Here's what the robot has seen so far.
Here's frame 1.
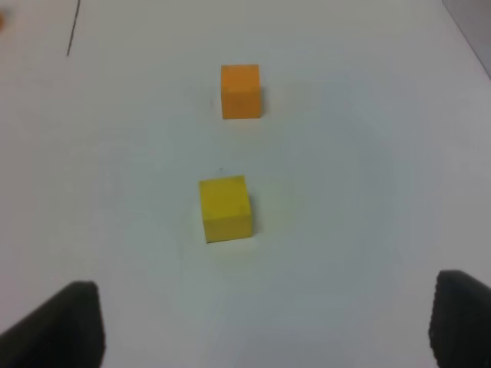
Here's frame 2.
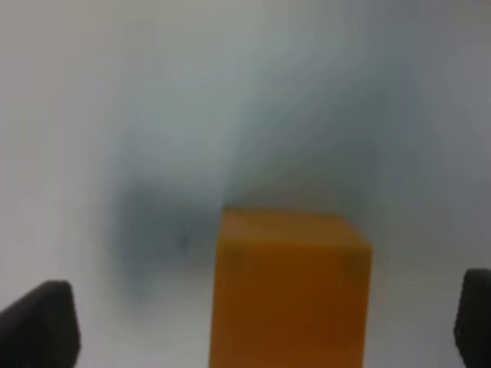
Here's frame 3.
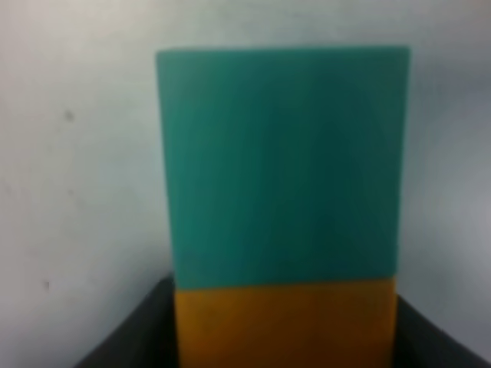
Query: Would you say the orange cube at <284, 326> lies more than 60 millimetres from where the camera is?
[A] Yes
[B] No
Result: A
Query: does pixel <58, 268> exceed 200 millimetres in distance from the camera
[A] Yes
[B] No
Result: B
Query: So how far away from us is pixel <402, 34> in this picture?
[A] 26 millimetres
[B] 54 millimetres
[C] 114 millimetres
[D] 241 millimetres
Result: C
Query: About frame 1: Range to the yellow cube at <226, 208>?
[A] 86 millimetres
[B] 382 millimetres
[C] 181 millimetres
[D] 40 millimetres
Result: B
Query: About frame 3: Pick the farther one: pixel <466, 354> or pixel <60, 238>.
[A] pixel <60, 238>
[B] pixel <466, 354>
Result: A
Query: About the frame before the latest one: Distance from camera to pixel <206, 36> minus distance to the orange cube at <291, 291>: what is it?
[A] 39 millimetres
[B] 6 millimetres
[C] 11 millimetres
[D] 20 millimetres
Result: A
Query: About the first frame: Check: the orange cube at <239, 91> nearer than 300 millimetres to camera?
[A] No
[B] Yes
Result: A
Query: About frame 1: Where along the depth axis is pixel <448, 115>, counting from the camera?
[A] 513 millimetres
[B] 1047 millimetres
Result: A
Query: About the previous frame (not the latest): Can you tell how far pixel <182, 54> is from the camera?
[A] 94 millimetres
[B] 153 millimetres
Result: B
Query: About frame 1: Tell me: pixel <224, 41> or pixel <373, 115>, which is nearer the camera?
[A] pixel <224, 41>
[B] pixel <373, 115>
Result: B
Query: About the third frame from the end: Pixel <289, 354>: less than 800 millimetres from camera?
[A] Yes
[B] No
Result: A
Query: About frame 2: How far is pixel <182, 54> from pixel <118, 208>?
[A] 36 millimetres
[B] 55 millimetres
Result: B
